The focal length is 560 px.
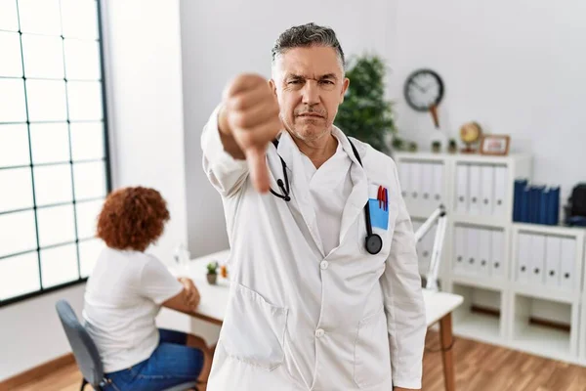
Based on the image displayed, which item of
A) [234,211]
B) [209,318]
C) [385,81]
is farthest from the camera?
[385,81]

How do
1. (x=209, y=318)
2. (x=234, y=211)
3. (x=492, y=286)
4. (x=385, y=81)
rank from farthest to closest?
(x=385, y=81), (x=492, y=286), (x=209, y=318), (x=234, y=211)

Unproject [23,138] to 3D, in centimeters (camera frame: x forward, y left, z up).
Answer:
(334, 160, 34)

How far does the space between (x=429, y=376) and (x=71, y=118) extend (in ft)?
9.14

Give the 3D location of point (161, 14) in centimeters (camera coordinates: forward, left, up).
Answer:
(346, 81, 112)

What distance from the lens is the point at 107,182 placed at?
387cm

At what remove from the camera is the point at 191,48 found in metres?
3.49

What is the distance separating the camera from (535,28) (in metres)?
4.13

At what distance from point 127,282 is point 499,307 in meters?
3.27

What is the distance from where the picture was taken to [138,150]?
3.75 metres

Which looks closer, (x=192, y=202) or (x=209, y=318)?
(x=209, y=318)

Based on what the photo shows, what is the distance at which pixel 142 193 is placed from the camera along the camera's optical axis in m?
2.46

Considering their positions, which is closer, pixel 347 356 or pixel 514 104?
pixel 347 356

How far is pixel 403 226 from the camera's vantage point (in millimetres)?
1459

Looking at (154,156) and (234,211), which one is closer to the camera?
(234,211)

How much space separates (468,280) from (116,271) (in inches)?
110

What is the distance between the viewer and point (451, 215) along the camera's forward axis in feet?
13.9

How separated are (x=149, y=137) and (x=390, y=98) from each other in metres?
2.23

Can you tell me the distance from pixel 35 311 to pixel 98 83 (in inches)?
59.5

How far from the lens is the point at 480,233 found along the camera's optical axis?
4.11 metres

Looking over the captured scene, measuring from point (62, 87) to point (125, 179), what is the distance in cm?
72

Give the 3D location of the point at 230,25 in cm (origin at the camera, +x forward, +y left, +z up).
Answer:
(372, 41, 112)

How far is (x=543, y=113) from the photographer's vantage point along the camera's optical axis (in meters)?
4.16
